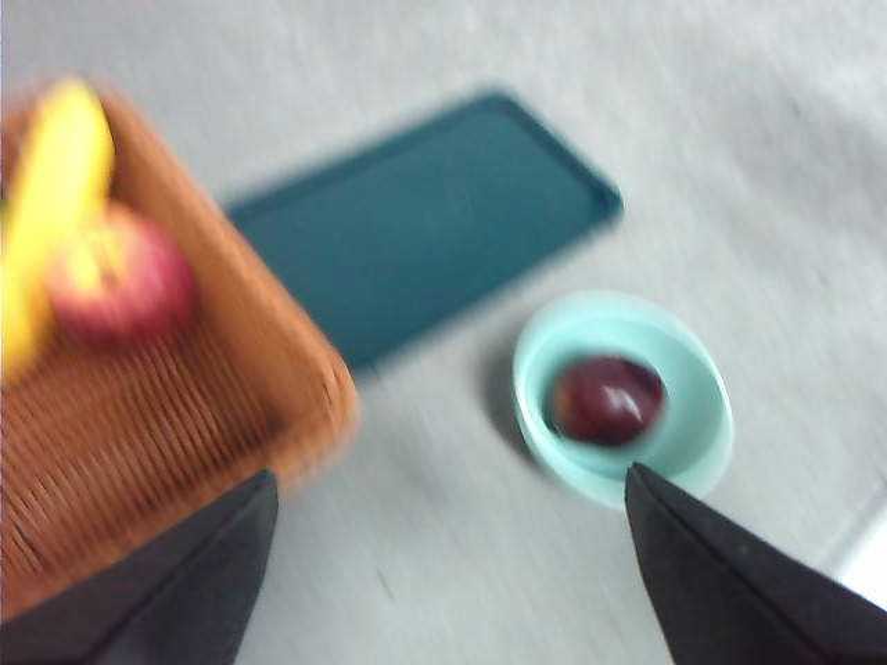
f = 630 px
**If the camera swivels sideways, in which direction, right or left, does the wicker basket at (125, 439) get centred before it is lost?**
Left

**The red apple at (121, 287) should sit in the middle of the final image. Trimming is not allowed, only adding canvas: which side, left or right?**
Left

